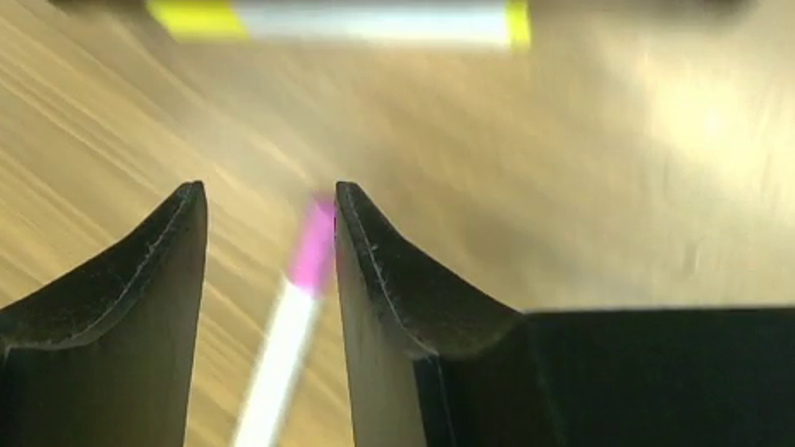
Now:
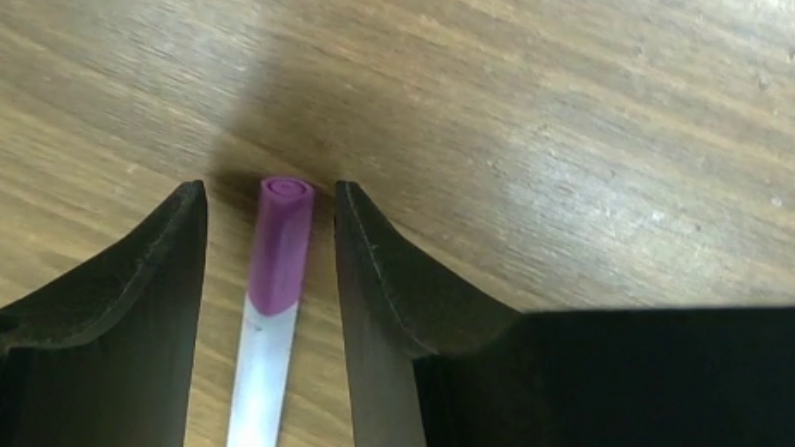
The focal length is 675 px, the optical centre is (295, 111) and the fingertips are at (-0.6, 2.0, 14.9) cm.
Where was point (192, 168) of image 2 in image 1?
[270, 186]
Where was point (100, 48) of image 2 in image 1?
[230, 99]
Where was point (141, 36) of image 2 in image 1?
[259, 97]
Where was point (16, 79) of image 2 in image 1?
[163, 104]
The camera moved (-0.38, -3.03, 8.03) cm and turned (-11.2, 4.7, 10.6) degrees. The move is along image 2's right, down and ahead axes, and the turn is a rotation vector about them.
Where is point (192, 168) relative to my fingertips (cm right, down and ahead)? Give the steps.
Match in image 1: (270, 186)
Lens distortion: small
With the camera's turn undone = (270, 186) rotated by (11.2, -4.7, -10.6) degrees = (217, 63)
Shift in y = 63 - 168 = -105 px
Pixels from centre = 63 - 111 = -48 px
Depth = (focal length * move down - pixels from centre * move ahead) / shift = (675 * (-3.03) - (-48) * 8.03) / (-105) = (-2045.25 - (-385.44)) / (-105) = -1659.81 / (-105) = 15.8 cm
Right of the camera = (x - centre x) * depth / focal length = (192 - 295) * 15.8 / 675 = -2.4 cm
Down from the camera = (y - centre y) * depth / focal length = (168 - 111) * 15.8 / 675 = 1.3 cm
From the fingertips = (right, down, depth) - fingertips = (-2.4, 1.3, 15.8) - (-0.6, 2.0, 14.9) = (-1.8, -0.7, 0.9) cm
Between the fingers? maybe
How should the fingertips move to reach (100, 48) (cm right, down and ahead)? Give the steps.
Match in image 1: (230, 99)
Lens distortion: small
With the camera's turn undone = (230, 99) rotated by (11.2, -4.7, -10.6) degrees = (158, -17)
Shift in y = -17 - 48 = -65 px
Pixels from centre = -17 - 111 = -128 px
Depth = (focal length * move down - pixels from centre * move ahead) / shift = (675 * (-3.03) - (-128) * 8.03) / (-65) = (-2045.25 - (-1027.84)) / (-65) = -1017.41 / (-65) = 15.7 cm
Right of the camera = (x - centre x) * depth / focal length = (100 - 295) * 15.7 / 675 = -4.5 cm
Down from the camera = (y - centre y) * depth / focal length = (48 - 111) * 15.7 / 675 = -1.5 cm
From the fingertips = (right, down, depth) - fingertips = (-4.5, -1.5, 15.7) - (-0.6, 2.0, 14.9) = (-3.9, -3.5, 0.8) cm
Between the fingers? no
